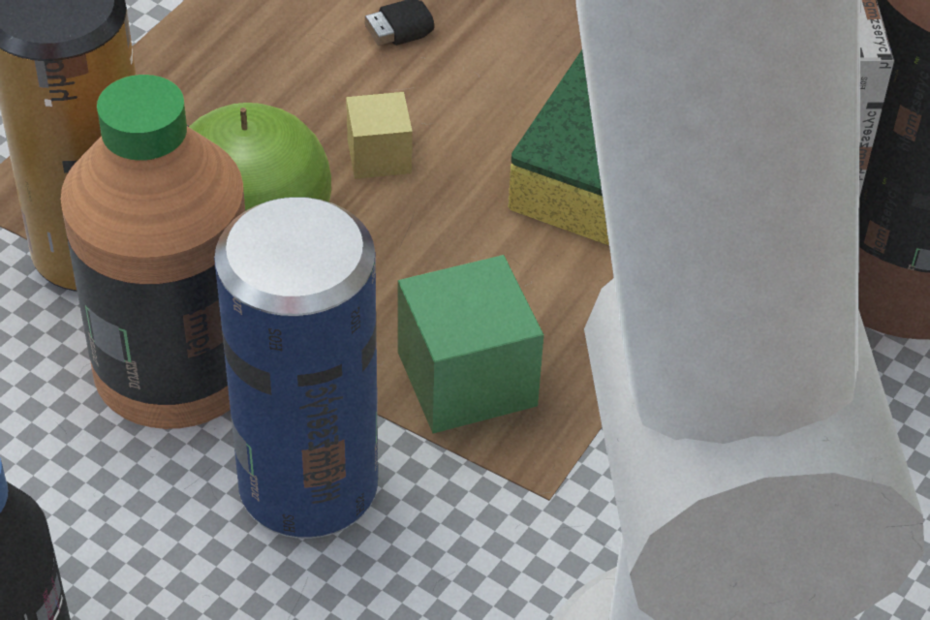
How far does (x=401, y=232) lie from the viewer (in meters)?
0.82

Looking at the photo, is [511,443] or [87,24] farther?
[511,443]

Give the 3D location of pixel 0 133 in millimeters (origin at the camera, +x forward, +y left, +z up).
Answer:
(859, 208, 79)

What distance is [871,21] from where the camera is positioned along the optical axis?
655 mm

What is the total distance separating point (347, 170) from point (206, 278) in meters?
0.17

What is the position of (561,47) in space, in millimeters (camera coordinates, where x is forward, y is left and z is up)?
(906, -46, 124)

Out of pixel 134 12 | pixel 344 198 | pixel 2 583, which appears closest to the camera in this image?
pixel 2 583

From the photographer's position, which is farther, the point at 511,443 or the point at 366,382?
the point at 511,443

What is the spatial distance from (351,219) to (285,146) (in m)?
0.14

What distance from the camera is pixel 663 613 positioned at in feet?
1.73

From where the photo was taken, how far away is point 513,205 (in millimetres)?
828

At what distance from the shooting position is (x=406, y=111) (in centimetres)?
83.6

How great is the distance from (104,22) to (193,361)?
0.426 feet

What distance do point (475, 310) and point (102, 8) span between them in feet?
0.59

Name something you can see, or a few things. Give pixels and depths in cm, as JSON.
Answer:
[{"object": "can", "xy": [301, 363], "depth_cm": 63.8}, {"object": "bottle", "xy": [151, 255], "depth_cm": 67.6}]

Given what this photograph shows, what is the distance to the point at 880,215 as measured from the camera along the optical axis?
752 mm

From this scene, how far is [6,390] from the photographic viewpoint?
2.497 feet

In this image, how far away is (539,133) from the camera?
32.16 inches
